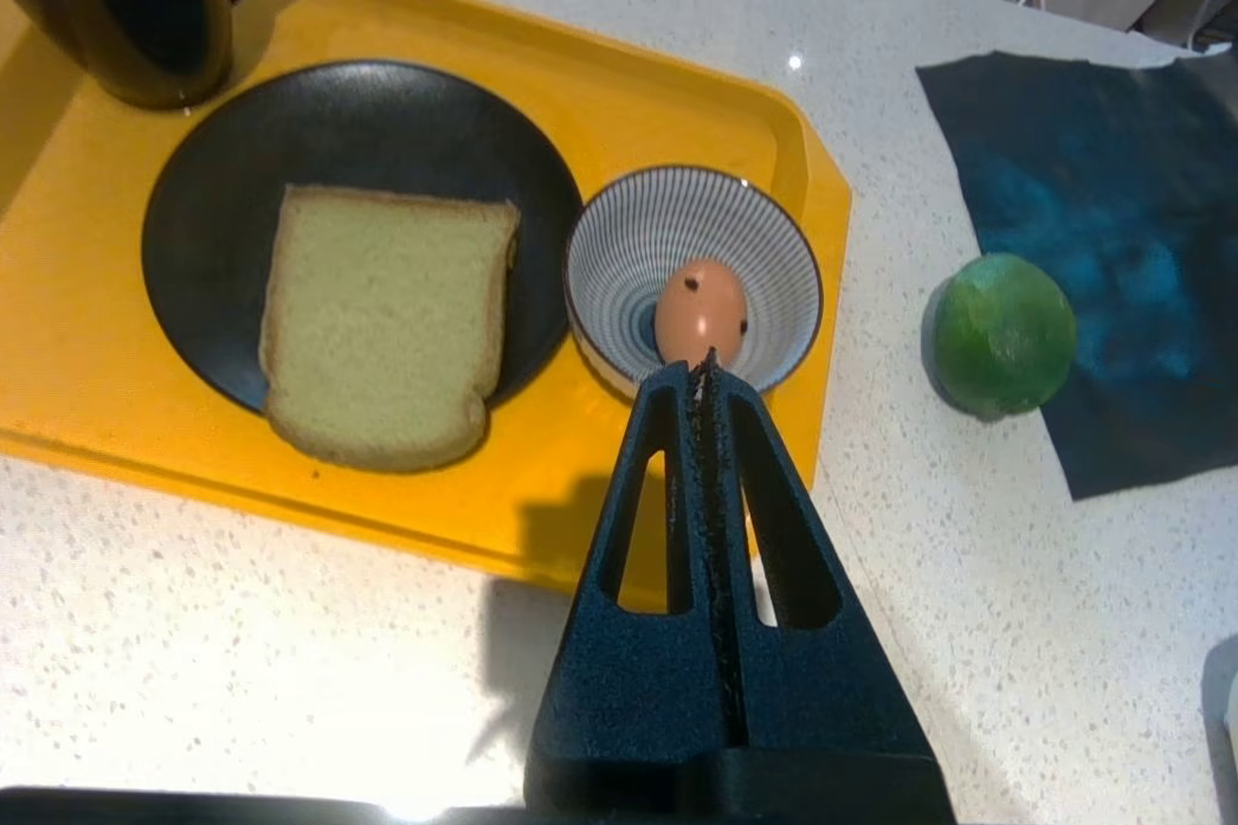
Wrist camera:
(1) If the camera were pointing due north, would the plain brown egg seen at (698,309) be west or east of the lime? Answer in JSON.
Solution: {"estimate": "west"}
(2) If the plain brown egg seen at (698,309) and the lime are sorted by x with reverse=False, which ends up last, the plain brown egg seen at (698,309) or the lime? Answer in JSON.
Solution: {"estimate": "the lime"}
